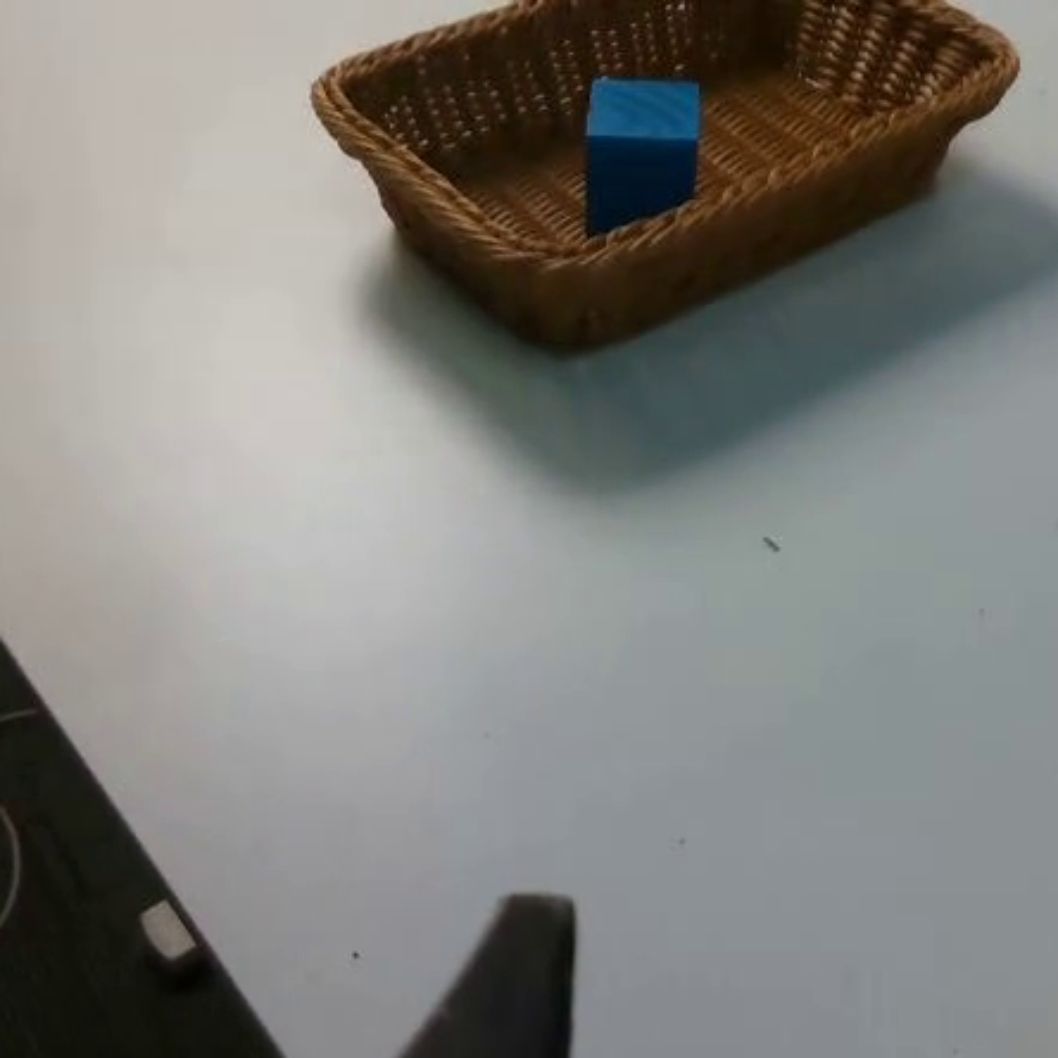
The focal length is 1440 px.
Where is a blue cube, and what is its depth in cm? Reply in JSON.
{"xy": [643, 120], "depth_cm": 64.4}
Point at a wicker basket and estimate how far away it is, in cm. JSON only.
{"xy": [838, 101], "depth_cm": 77.2}
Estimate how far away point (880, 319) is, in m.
0.66
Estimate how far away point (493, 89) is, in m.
0.71
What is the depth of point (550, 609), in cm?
53.1
